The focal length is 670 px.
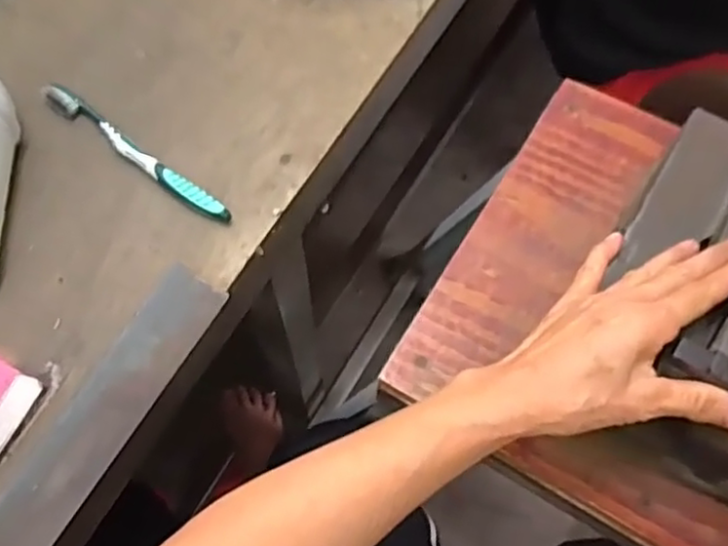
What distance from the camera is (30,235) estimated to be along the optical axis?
1.597 feet

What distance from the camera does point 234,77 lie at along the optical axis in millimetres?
550

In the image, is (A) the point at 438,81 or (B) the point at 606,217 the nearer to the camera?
(B) the point at 606,217

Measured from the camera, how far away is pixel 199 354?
468 mm

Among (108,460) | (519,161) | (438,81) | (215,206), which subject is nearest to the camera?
(108,460)

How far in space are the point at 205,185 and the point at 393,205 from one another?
659 millimetres

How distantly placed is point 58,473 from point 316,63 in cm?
36.2

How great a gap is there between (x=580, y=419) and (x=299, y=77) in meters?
0.338

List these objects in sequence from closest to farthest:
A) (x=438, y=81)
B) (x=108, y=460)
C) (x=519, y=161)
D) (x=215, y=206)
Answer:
(x=108, y=460) → (x=215, y=206) → (x=519, y=161) → (x=438, y=81)

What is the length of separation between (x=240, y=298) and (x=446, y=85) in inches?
39.68

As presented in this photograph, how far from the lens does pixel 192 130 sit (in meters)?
0.525

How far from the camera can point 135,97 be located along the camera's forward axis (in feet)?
1.758

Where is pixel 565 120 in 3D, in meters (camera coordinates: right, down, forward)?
(0.158, -0.119, 0.582)

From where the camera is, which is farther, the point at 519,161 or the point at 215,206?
the point at 519,161

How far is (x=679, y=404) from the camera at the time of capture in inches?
14.56

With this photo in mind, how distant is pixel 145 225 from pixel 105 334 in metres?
0.088

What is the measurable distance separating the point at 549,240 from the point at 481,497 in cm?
62.9

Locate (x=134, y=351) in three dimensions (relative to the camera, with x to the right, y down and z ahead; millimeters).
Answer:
(-159, 55, 448)

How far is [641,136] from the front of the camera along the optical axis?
1.873ft

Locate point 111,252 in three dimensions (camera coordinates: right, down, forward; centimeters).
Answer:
(-18.7, -1.4, 48.5)

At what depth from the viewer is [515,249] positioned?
536 millimetres

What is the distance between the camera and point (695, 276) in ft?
1.306
